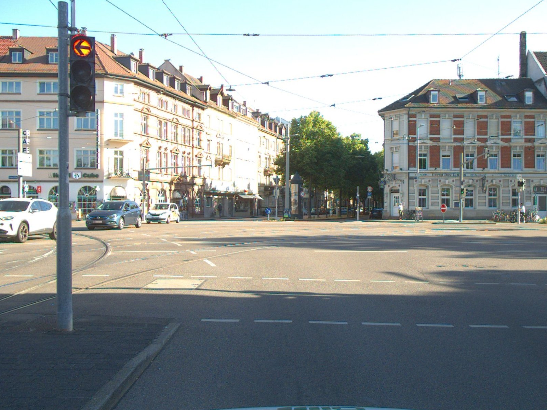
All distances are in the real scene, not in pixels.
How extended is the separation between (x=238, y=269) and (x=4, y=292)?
4.70 metres

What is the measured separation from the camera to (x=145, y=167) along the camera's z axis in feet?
191

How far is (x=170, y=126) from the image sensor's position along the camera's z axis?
67.8 m

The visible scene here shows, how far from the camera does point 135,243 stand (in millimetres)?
19269

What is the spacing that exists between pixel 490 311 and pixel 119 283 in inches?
245

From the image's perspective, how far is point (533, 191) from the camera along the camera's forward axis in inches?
2238

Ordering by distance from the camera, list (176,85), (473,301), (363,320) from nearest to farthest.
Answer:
1. (363,320)
2. (473,301)
3. (176,85)

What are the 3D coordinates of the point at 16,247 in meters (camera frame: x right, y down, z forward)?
(-8.03, 1.27, 17.53)

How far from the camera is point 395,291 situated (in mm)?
9466

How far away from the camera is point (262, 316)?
7.34 m

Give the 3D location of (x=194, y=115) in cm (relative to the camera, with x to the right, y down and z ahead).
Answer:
(-1056, -1133, 7384)

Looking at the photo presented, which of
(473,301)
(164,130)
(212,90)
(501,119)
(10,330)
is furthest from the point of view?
(212,90)

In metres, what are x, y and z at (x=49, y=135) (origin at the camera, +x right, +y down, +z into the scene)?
(-23.11, -6.86, 57.78)

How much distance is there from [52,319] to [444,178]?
179 feet

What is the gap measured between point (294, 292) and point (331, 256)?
609 centimetres

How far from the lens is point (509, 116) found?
5725cm

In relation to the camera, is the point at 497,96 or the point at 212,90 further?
the point at 212,90

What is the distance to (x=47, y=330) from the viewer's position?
6294mm

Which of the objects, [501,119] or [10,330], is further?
[501,119]

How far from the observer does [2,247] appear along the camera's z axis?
57.0 ft

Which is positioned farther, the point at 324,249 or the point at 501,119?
the point at 501,119

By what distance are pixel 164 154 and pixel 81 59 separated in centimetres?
6182

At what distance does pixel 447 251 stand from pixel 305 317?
10627 millimetres
